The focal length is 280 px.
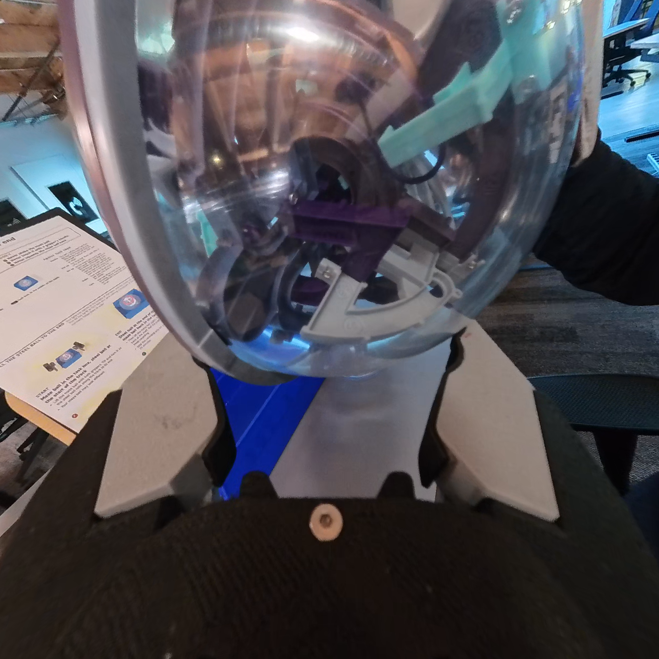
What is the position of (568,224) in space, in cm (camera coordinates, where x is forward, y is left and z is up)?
(28.7, -24.8, 10.8)

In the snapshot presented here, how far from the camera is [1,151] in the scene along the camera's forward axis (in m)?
4.721

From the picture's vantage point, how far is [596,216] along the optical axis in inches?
10.88

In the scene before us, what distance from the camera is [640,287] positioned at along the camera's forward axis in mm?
312

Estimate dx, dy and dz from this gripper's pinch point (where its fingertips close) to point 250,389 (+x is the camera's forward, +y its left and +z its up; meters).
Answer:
(0.416, 0.163, -0.139)

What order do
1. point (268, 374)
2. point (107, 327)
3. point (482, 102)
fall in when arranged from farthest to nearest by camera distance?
point (107, 327)
point (268, 374)
point (482, 102)

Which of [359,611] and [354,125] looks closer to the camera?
[359,611]

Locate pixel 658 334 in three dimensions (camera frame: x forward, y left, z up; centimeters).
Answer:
(116.0, -137.9, -2.1)

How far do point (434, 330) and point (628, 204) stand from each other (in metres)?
0.338

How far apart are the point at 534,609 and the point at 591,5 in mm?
163

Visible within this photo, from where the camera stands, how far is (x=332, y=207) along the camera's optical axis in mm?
70

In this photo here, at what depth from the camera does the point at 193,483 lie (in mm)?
63

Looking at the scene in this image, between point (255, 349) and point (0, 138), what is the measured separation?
25.998ft

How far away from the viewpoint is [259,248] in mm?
71

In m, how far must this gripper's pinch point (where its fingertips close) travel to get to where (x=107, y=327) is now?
0.517

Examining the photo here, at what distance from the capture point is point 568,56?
66 mm

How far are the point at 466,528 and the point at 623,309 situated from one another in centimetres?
186.6

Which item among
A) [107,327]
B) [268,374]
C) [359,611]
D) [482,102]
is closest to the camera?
[359,611]

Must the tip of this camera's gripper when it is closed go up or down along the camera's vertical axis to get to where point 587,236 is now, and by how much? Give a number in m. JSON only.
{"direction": "up", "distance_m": 0.082}

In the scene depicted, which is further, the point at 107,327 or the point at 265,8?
the point at 107,327

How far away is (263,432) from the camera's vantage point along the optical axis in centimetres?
38.0

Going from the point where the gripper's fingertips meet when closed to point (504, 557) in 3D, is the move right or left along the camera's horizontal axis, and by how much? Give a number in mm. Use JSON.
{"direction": "right", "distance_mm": 29}

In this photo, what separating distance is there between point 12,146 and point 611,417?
808.5 centimetres

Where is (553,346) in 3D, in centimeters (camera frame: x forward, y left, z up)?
(127.7, -103.3, -7.7)

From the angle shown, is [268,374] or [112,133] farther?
[268,374]

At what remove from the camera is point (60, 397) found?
422mm

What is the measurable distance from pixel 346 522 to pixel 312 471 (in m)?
0.377
